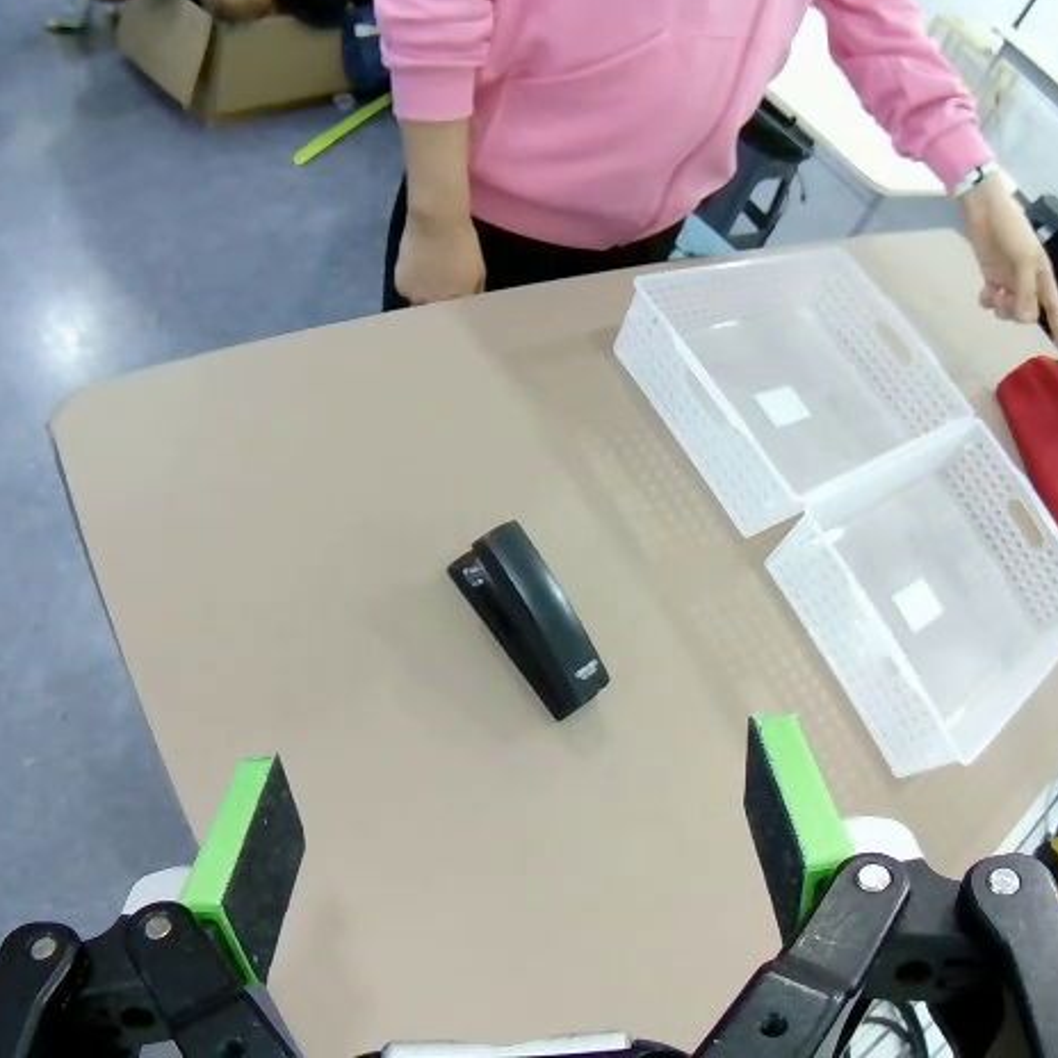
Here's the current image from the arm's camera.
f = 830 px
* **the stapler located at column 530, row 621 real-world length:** 112mm
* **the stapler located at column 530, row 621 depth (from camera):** 466mm
